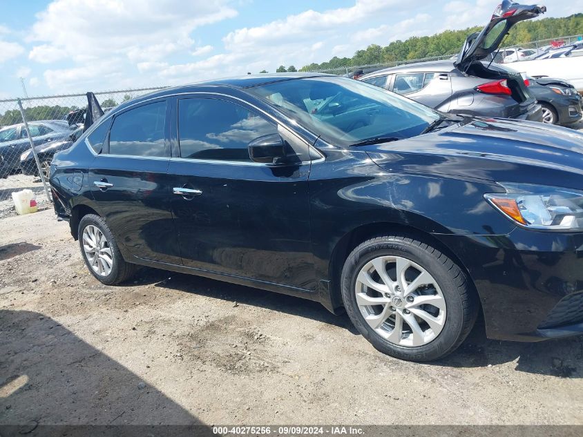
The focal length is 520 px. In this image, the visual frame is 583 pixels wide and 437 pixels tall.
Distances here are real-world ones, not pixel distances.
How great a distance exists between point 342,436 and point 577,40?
40035 millimetres

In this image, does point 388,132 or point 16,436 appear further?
point 388,132

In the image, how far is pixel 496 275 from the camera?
263 centimetres

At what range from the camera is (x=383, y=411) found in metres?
2.68

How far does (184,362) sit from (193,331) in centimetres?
44

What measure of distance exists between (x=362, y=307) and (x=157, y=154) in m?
2.11

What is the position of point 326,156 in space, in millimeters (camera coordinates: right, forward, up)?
(217, 3209, 387)

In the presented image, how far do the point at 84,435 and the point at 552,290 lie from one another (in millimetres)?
2580

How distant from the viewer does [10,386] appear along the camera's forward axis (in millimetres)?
3472

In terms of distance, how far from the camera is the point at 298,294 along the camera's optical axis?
3525 mm

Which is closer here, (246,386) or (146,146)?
(246,386)

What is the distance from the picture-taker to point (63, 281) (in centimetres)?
546

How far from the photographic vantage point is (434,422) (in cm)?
255

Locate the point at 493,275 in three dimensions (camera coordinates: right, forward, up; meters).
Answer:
(1.03, 2.64, -0.29)

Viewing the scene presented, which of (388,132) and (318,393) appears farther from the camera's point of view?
(388,132)

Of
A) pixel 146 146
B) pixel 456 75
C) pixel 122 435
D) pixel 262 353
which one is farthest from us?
pixel 456 75

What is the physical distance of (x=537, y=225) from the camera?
99.9 inches

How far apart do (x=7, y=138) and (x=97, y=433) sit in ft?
44.4

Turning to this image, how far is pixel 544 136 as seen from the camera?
3310 mm

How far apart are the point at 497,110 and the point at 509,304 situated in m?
4.78

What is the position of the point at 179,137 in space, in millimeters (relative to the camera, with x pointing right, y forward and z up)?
(-870, 4024, 630)

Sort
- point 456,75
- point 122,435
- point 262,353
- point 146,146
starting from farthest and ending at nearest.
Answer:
point 456,75 → point 146,146 → point 262,353 → point 122,435

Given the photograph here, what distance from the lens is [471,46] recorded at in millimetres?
6463
